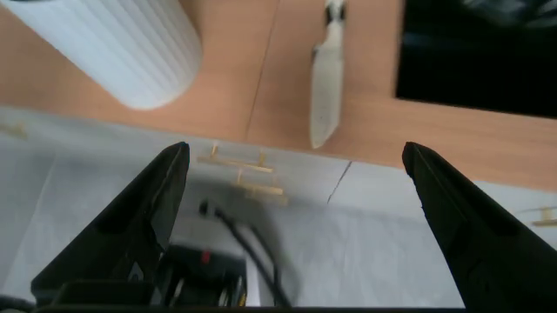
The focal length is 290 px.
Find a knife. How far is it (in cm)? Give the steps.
Location: (327, 82)
Edge pixels: (312, 73), (343, 75)
Apparent size = √((343 - 312)² + (75 - 73)²) = 31 px
Real size ≈ 4.7 cm
Distance = focal length × real size / apparent size = 290 × 4.7 / 31 = 44.0 cm
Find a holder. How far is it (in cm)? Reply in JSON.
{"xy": [122, 43], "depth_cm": 31.5}
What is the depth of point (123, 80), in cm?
36.6
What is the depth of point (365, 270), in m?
1.091
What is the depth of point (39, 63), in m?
0.491
